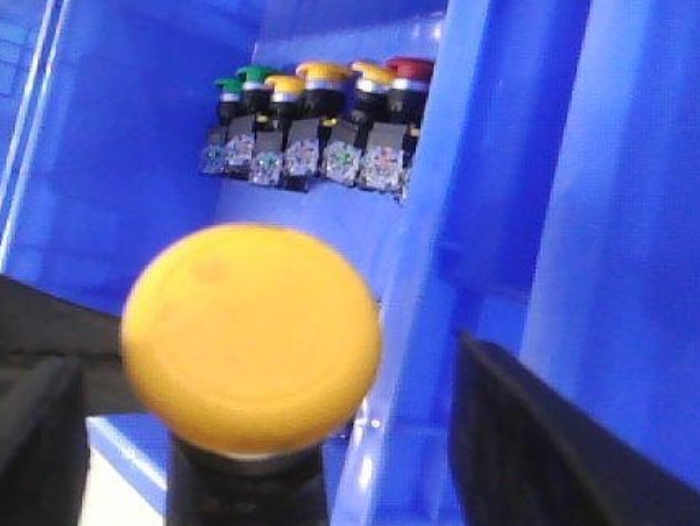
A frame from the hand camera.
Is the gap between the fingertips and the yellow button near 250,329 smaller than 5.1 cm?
yes

